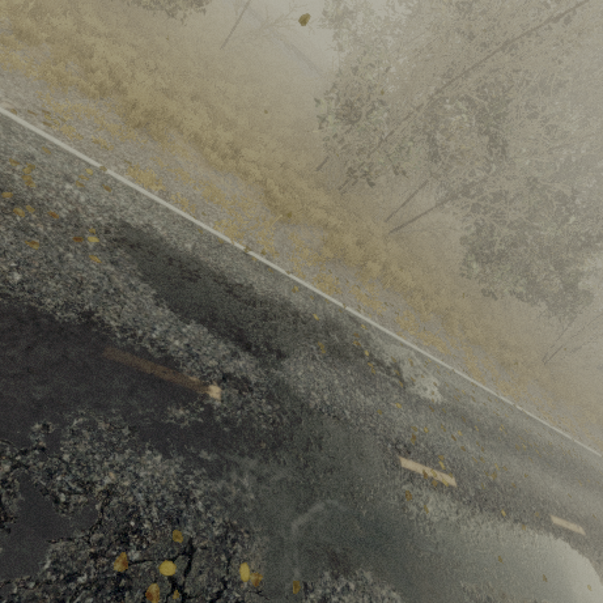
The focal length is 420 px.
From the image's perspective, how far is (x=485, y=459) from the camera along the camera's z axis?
30.1 feet

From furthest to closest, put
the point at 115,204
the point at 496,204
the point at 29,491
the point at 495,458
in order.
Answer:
the point at 496,204 > the point at 495,458 > the point at 115,204 > the point at 29,491

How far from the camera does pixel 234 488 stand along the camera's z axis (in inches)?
193

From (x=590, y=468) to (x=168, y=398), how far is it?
47.6 ft

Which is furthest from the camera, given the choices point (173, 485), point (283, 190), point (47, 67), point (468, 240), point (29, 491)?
point (468, 240)

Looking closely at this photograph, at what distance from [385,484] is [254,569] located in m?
2.70

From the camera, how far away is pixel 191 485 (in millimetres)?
4595

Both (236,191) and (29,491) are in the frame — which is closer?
(29,491)

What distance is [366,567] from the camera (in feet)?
17.8

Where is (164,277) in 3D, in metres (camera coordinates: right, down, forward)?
(-2.01, -0.37, 6.27)

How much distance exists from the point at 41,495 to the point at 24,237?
3.00 metres

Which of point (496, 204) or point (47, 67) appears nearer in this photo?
point (47, 67)

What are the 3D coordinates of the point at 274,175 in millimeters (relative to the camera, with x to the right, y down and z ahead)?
(-753, -3563, 11600)

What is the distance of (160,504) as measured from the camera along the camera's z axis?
4283mm

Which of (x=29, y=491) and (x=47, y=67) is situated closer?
(x=29, y=491)

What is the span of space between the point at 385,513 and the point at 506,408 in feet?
25.3

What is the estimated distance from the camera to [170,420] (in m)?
4.89

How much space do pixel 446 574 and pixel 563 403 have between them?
14233 mm

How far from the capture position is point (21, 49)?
793 cm

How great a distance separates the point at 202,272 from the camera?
696 cm

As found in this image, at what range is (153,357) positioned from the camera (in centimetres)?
526

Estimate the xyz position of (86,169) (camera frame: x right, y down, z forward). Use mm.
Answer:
(-3437, -2148, 6770)
